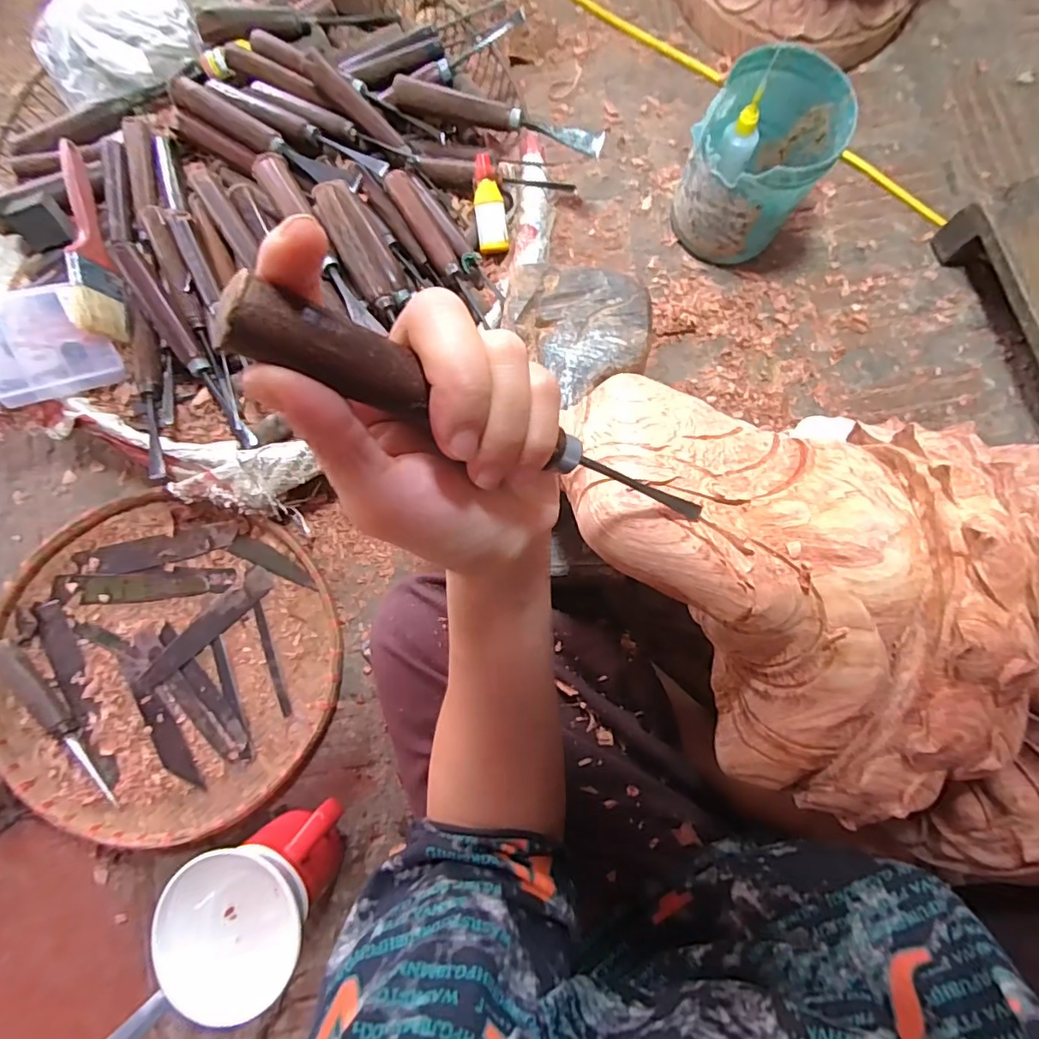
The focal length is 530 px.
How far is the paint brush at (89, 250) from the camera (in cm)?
42.6
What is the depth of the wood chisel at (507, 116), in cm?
45.0
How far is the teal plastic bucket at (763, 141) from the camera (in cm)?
45.5
